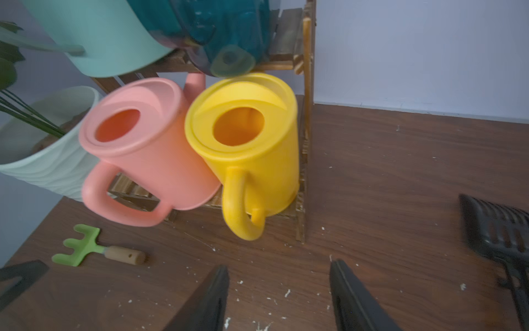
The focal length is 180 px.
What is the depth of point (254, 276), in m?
0.330
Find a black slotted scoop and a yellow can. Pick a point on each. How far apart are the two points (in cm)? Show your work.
Black slotted scoop: pixel (489, 229), depth ≈ 28.3 cm
Yellow can: pixel (241, 117), depth ≈ 16.4 cm
Gap in the image plane ≈ 38.3 cm
Depth gap = 28.3 − 16.4 = 11.9 cm
Total distance = √(gap in the image plane² + depth gap²) = √(38.3² + 11.9²) = 40.1 cm
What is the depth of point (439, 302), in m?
0.276
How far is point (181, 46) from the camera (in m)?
0.146
